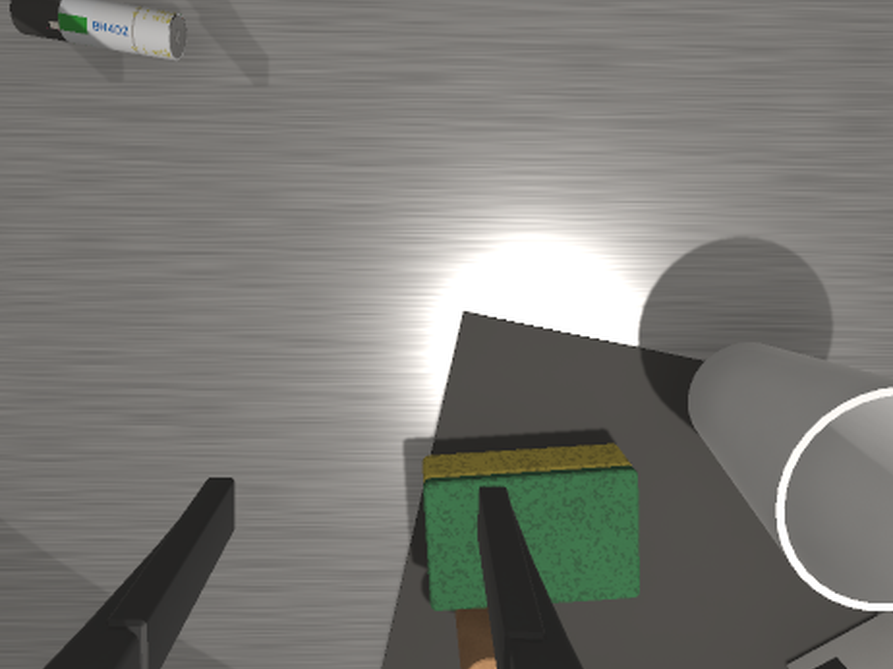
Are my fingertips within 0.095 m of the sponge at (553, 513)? Nope
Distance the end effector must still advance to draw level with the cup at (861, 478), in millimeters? 156 mm
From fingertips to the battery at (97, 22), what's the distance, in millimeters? 254 mm
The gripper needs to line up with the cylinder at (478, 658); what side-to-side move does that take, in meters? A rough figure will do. Right by 0.04 m
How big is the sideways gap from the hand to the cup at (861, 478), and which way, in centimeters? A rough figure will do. Right by 21 cm
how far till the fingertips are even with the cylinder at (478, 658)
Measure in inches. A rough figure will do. 6 in
